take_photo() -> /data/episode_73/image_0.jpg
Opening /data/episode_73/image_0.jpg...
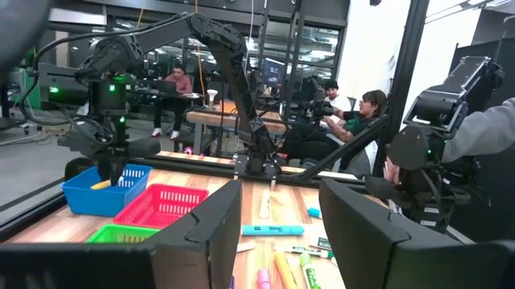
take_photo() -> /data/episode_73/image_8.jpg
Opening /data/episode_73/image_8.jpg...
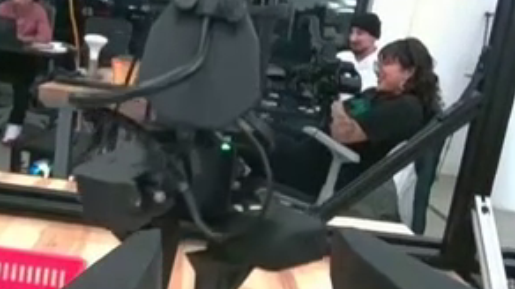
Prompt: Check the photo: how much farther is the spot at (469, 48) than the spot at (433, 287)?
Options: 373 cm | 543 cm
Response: 373 cm

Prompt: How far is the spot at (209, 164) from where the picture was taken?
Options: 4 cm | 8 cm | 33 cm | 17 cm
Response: 33 cm

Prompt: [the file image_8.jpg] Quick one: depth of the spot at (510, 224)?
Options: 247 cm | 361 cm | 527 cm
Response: 361 cm

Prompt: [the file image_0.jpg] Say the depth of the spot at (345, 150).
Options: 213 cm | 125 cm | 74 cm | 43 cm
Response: 74 cm

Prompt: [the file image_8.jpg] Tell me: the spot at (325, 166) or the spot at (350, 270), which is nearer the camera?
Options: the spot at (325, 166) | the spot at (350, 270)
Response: the spot at (350, 270)

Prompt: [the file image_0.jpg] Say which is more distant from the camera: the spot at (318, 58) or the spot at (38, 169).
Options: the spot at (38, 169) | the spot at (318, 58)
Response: the spot at (318, 58)

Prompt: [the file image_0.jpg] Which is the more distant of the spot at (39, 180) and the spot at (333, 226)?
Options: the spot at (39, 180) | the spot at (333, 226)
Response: the spot at (39, 180)

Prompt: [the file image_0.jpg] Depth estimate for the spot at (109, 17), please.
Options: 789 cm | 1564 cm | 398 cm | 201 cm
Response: 398 cm

